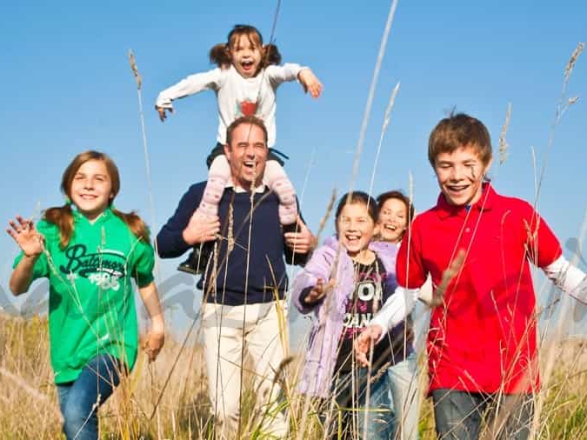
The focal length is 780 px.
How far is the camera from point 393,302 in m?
3.33

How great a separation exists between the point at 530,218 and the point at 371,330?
2.92 feet

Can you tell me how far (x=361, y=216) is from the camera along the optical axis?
483 cm

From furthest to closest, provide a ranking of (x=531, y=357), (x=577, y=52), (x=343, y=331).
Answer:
(x=343, y=331) > (x=531, y=357) > (x=577, y=52)

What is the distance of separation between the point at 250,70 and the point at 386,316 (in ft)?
10.6

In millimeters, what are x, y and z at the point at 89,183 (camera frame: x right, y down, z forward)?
(-1162, -205, 4437)

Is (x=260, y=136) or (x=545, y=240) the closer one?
(x=545, y=240)

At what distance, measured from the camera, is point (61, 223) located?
4.23 m

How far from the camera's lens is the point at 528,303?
3223mm

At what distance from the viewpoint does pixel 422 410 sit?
485 centimetres

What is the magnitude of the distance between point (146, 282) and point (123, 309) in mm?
430

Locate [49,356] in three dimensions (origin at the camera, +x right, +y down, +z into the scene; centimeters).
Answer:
(-141, 79, 452)

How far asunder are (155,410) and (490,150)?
2157 millimetres

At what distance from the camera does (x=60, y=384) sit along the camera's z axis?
3.98 m

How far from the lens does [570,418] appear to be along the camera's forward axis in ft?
12.5

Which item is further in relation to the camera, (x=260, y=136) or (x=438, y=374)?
(x=260, y=136)

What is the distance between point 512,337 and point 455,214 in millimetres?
655

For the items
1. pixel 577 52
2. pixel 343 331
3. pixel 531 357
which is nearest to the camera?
pixel 577 52

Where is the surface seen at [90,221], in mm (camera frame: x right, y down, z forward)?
(-1141, 7, 4378)

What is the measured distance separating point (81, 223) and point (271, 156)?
1526mm

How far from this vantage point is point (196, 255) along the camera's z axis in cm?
483

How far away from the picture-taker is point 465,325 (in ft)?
10.7

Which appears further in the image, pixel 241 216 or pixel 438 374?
pixel 241 216
